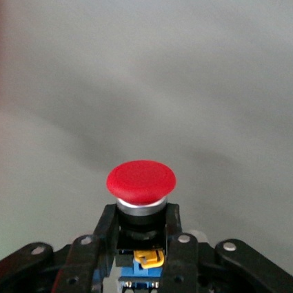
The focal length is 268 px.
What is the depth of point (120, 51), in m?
0.215
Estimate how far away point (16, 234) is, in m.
0.350
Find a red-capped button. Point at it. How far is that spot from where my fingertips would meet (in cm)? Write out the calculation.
Where the fingertips would meet: pixel (142, 231), depth ≈ 16.4 cm
Red-capped button: pixel (141, 181), depth ≈ 14.3 cm
Forward = object depth - fingertip depth = 14.3 - 16.4 = -2.1 cm
Right of the fingertips ≈ 0.1 cm
Down from the fingertips ≈ -3.5 cm
Straight-line distance = √(forward² + right² + down²) = √((-2.1)² + 0.1² + (-3.5)²) = 4.1 cm
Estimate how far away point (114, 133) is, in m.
0.251
